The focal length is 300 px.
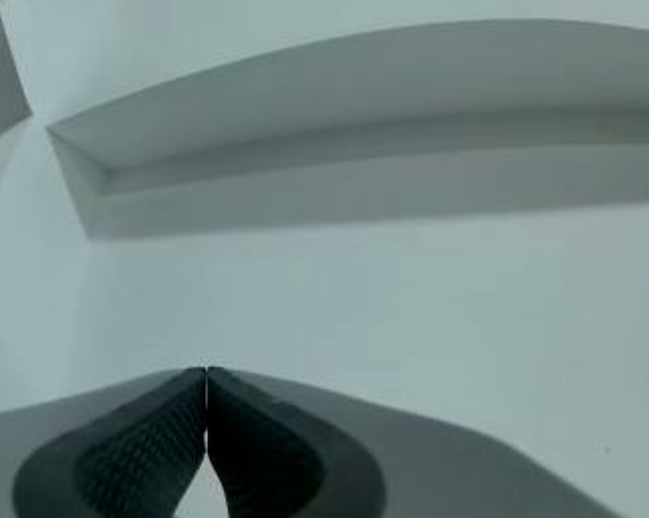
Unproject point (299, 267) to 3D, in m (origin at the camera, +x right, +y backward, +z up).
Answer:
(-0.030, -0.379, -0.010)

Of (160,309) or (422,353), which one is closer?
(422,353)

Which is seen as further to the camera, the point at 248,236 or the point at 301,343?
the point at 248,236

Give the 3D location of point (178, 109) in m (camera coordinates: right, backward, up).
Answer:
(-0.185, -0.345, 0.203)

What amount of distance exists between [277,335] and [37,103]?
19.94 inches

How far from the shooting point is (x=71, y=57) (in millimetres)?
345

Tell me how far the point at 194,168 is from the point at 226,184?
0.233ft

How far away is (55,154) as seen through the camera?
33.6 centimetres

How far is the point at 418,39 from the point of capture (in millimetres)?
294

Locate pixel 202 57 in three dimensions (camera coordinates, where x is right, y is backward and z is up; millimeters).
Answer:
(-131, -301, 246)

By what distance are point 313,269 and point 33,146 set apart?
0.453 m

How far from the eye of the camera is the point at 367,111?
40.3cm

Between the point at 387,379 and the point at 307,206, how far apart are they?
0.225m

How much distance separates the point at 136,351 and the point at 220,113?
0.355 metres

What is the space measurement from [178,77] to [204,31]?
9.4 centimetres

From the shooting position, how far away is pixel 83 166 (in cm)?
39.8

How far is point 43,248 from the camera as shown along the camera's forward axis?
0.321 m

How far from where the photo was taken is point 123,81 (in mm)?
309

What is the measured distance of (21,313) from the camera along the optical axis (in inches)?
11.08

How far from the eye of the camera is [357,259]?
376 mm

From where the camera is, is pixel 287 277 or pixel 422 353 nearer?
pixel 422 353
